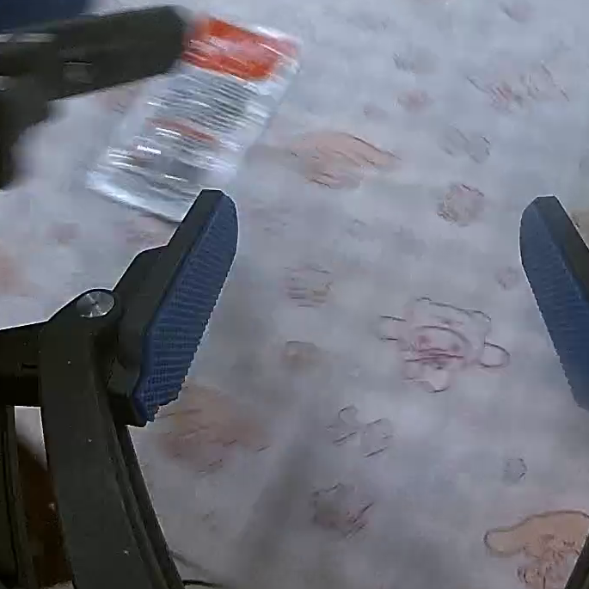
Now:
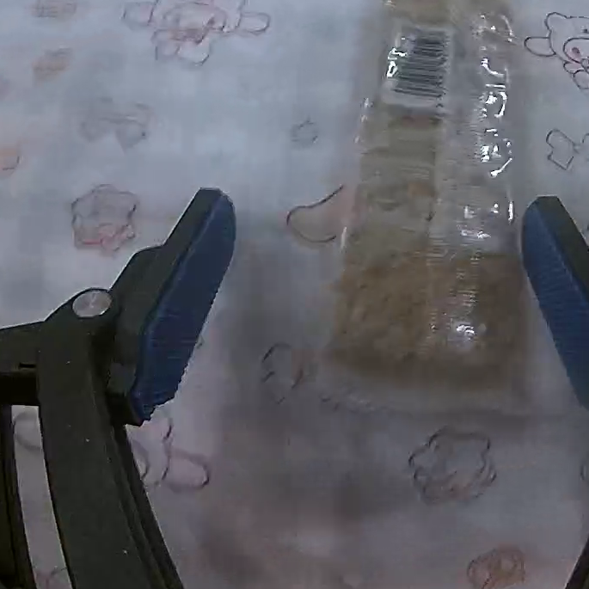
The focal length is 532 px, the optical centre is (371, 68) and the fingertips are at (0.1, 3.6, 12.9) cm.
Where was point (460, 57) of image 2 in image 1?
out of view
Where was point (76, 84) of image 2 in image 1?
[435, 116]
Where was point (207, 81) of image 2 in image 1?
[526, 127]
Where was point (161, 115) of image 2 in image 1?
[497, 145]
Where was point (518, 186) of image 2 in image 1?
out of view
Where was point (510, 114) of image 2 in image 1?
out of view
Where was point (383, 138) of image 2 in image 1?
out of view
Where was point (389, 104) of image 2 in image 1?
out of view
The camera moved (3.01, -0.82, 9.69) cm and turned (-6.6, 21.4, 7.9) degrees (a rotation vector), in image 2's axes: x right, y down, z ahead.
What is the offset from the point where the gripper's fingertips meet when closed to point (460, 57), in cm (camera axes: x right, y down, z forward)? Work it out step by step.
In image 1: out of view, so can't triangulate
Depth by eye ≈ 16.3 cm
Right of the camera = (x - centre x) * depth / focal length = (460 - 371) * 16.3 / 532 = 2.7 cm
Down from the camera = (y - centre y) * depth / focal length = (57 - 68) * 16.3 / 532 = -0.3 cm
From the fingertips = (right, down, depth) - fingertips = (2.7, -0.3, 16.3) - (0.1, 3.6, 12.9) = (2.6, -3.9, 3.4) cm
Between the fingers? no
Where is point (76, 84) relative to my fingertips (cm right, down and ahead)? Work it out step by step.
In image 1: (435, 116)
Lens distortion: too large to triangulate
Depth by eye ≈ 14.6 cm
Right of the camera ≈ -9.1 cm
Down from the camera ≈ 0.5 cm
From the fingertips = (right, down, depth) - fingertips = (-9.1, 0.5, 14.6) - (0.1, 3.6, 12.9) = (-9.2, -3.1, 1.7) cm
Between the fingers? no
